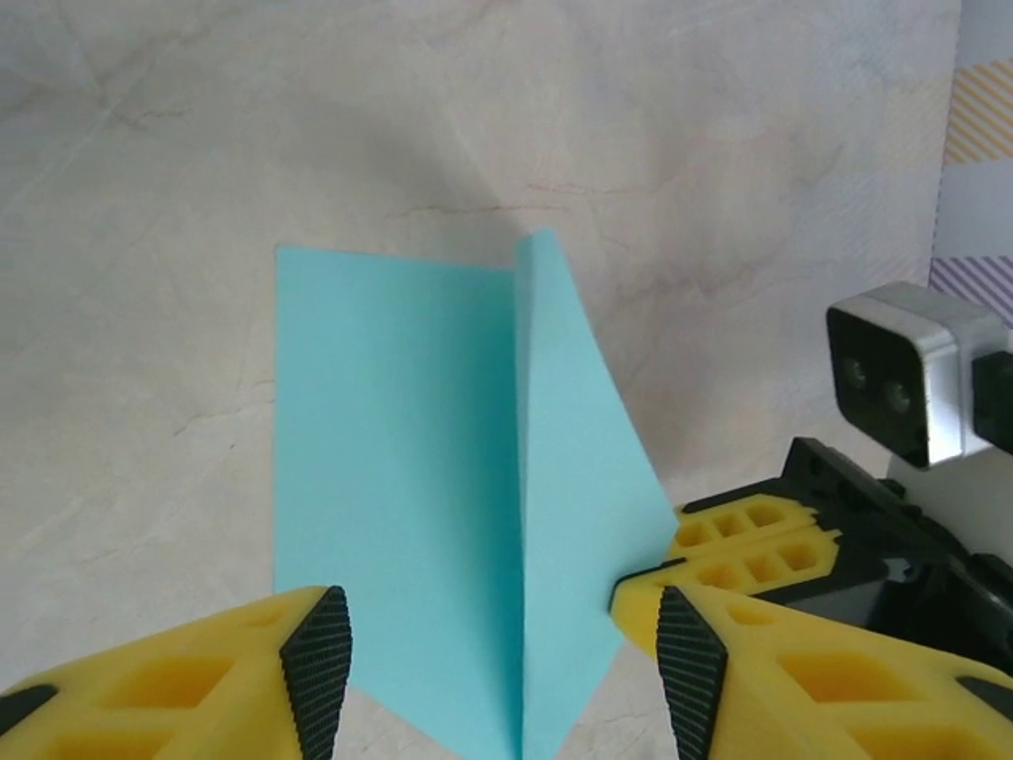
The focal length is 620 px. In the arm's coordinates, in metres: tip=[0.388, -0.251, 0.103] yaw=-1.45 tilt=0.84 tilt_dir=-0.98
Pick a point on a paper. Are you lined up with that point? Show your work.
Paper: at (466, 482)
Spot straight below the gripper: (261, 502)
Gap right in the image ≈ 0.065 m
Gap up in the image ≈ -0.008 m (measured parallel to the ground, though from here the point appears above the landing spot)
Image right, in the arm's axes = (cos(yaw), sin(yaw)) = (cos(-1.45), sin(-1.45)) = (0.121, -0.993)
Image up, in the arm's axes = (-sin(yaw), cos(yaw)) = (0.993, 0.121)
Move = gap right · image right + gap up · image up = 0.065 · (0.121, -0.993) + (-0.008) · (0.993, 0.121) = (0.000, -0.066) m
Goal = tip + move = (0.388, -0.251) + (0.000, -0.066) = (0.388, -0.317) m
Length of the move = √(0.000² + (-0.066)²) = 0.066 m
Lined up (within 0.02 m)? 0.066 ≥ 0.02, so no
